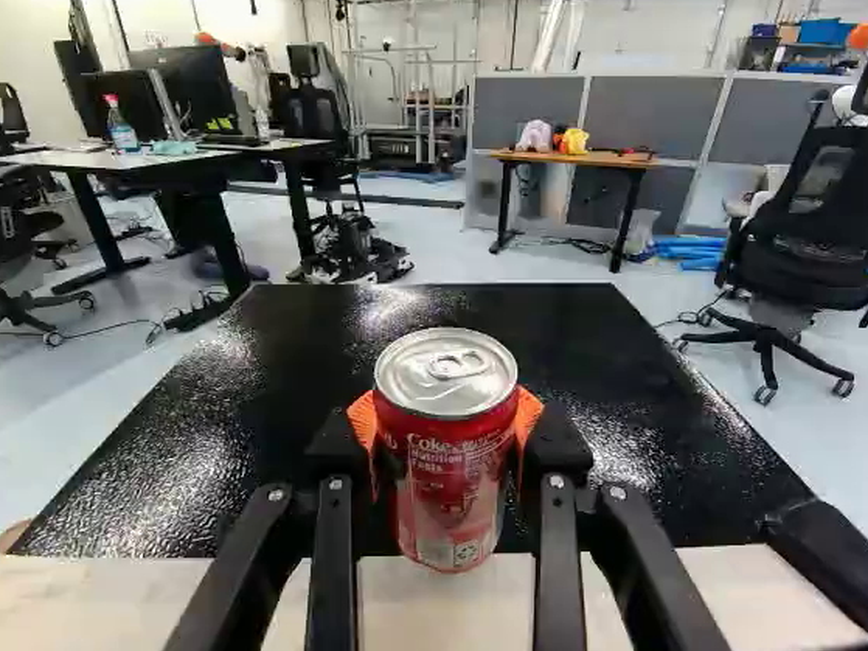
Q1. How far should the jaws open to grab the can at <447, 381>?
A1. ~44 millimetres

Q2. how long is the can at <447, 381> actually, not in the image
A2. ~112 millimetres

